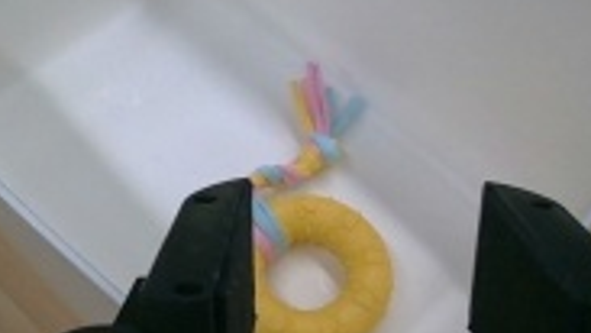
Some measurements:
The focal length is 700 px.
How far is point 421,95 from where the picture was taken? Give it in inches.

12.5in

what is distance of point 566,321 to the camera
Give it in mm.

73mm

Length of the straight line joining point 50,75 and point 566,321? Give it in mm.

313mm

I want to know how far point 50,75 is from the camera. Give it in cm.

34.3cm

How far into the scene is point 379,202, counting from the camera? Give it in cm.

31.4cm

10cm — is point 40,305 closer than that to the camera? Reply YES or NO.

NO

